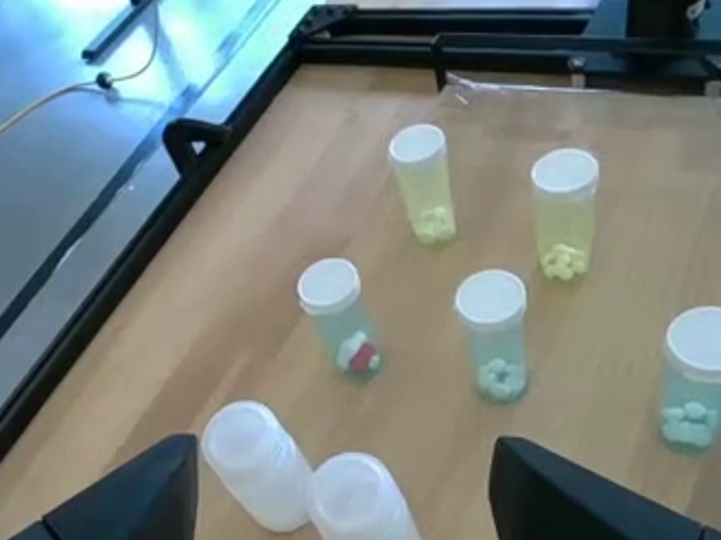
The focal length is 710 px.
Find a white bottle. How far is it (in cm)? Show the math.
Location: (256, 460)
Edge pixels: (232, 491), (293, 441)
Size in pixels = sqrt((293 - 232)**2 + (491 - 441)**2) = 79 px
Physical size ~ 3.0 cm
Depth = focal length * physical size / size in pixels = 710 * 3.0 / 79 = 27.0 cm
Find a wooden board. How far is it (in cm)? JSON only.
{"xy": [208, 342], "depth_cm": 58.7}
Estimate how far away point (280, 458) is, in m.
0.273
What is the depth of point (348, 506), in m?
0.241
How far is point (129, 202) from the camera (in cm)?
223.1
